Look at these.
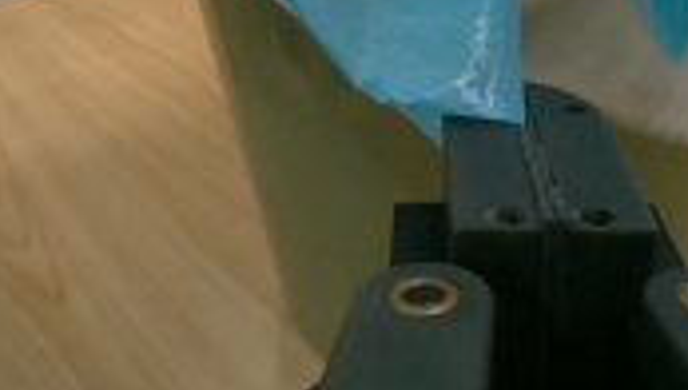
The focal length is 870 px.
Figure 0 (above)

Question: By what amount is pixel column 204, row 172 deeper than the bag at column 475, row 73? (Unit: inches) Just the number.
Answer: 11.4

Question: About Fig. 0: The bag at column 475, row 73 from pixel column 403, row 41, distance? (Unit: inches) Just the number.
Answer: 0.5

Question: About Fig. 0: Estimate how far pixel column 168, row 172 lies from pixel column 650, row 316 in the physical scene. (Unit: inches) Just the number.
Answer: 13.9

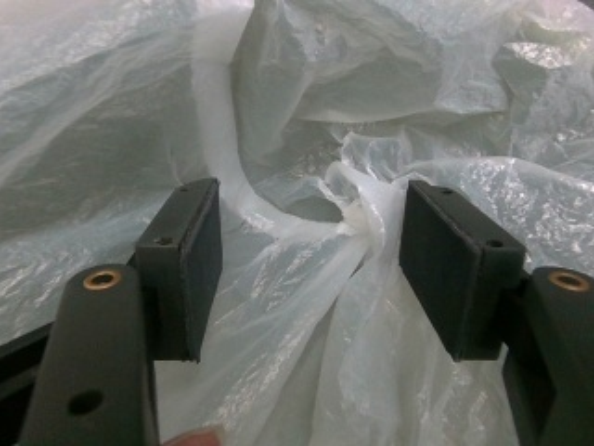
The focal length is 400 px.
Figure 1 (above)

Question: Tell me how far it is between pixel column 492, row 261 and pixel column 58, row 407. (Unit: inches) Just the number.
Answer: 2.9

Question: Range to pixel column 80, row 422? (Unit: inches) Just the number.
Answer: 1.8

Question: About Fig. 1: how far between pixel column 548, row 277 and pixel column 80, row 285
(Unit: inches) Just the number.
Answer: 3.4

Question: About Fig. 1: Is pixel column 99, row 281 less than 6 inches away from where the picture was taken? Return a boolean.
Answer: True

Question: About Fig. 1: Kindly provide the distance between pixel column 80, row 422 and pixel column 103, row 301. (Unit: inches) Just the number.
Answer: 1.0

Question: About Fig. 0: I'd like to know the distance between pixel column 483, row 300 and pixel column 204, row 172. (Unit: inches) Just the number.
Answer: 13.4

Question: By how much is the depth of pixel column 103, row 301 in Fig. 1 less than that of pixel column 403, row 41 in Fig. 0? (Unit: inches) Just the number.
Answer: 2.0

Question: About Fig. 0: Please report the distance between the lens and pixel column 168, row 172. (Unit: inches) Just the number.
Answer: 15.9

